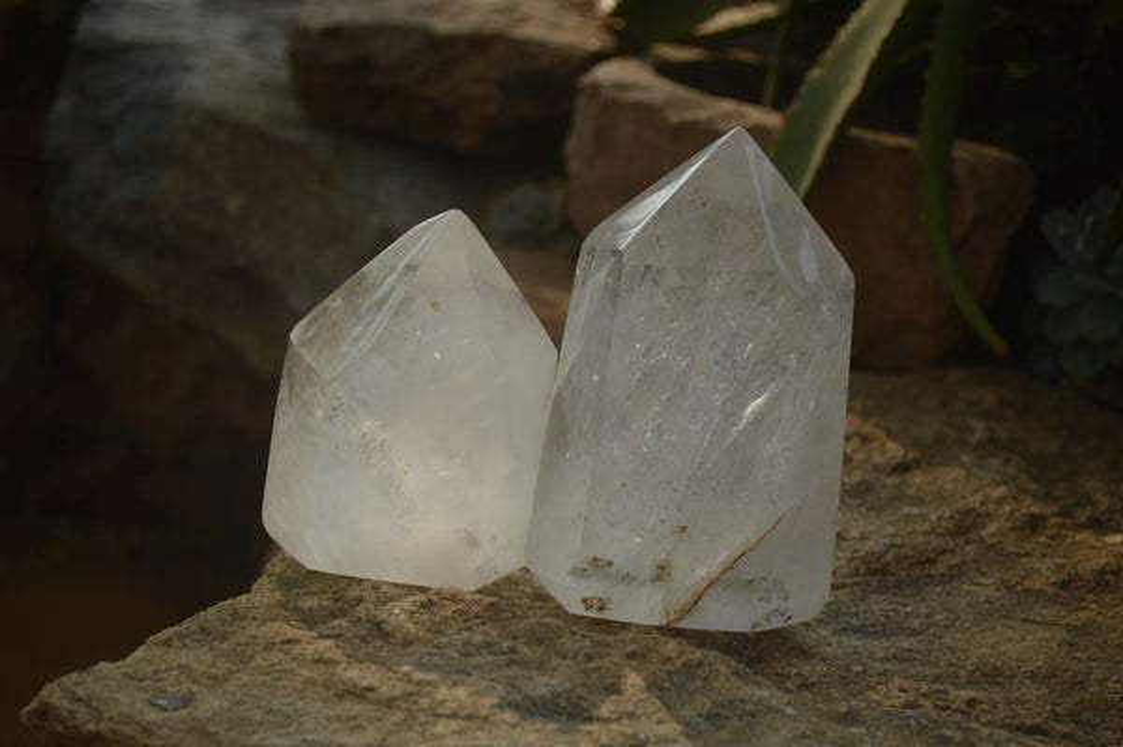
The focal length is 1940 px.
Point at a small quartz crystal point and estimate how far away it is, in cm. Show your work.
Pixel: (697, 407)
Edge pixels: (667, 624), (738, 130)
Size in pixels = √((738 - 667)² + (624 - 130)²) = 499 px
Physical size ≈ 10.1 cm
Distance from the camera = focal length · physical size / size in pixels = 1940 · 10.1 / 499 = 39.3 cm
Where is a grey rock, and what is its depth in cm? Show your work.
Pixel: (843, 201)
Edge pixels: (577, 111), (996, 272)
Size in pixels = √((996 - 577)² + (272 - 111)²) = 449 px
Physical size ≈ 13.5 cm
Distance from the camera = focal length · physical size / size in pixels = 1940 · 13.5 / 449 = 58.3 cm
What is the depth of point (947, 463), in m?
0.520
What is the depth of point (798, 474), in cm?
39.6
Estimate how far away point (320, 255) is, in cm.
75.5
